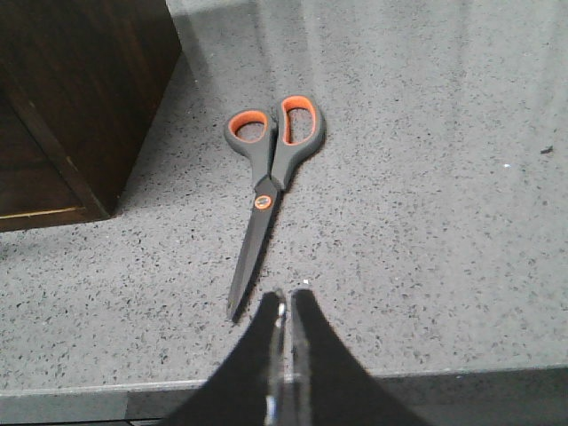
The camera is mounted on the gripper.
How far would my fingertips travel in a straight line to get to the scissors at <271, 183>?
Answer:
180 mm
